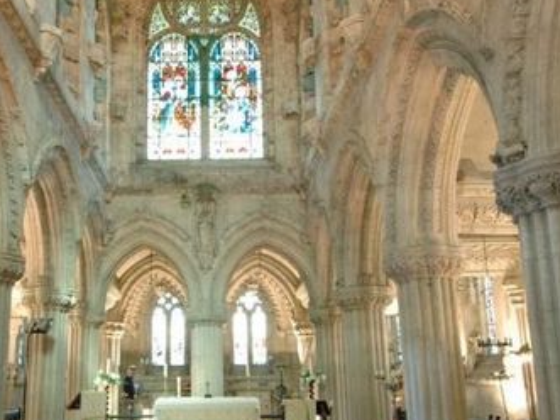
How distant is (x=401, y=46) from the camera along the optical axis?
1054 cm

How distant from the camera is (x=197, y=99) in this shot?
22.6 m

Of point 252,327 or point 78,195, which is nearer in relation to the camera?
point 78,195

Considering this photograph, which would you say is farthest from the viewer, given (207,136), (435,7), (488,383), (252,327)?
(252,327)

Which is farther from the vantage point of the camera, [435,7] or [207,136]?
[207,136]

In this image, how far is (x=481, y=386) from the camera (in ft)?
60.8

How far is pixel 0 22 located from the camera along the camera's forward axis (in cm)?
1032

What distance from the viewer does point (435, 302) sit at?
10.6m

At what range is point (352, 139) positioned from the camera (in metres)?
13.9

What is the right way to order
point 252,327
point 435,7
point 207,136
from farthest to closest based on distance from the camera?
1. point 252,327
2. point 207,136
3. point 435,7

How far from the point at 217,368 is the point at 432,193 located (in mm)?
10858

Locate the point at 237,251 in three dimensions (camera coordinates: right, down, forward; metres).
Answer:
(-1.35, 1.31, 20.07)

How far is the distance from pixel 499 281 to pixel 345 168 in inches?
271

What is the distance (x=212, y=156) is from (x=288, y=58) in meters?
4.26

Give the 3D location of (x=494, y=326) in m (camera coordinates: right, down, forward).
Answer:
(6.10, 3.38, 19.28)

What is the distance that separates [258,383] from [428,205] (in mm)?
19882

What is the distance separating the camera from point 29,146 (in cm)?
1142

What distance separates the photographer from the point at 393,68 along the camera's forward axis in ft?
35.6

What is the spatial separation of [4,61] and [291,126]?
12655 millimetres

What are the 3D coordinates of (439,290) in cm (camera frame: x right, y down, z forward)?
(251, 131, 1065)

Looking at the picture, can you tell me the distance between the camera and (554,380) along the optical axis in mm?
6463

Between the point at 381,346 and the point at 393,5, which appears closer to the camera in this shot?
the point at 393,5

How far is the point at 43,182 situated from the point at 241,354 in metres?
17.9
